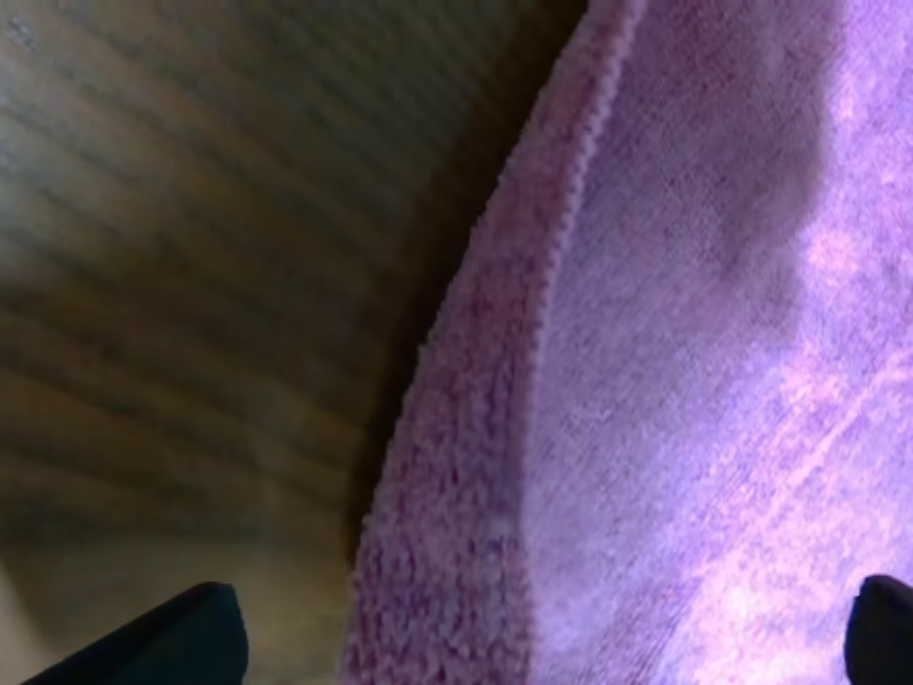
Prompt: Distance, please: fingertips to the cloth at (820, 296).
Response: ~11 centimetres

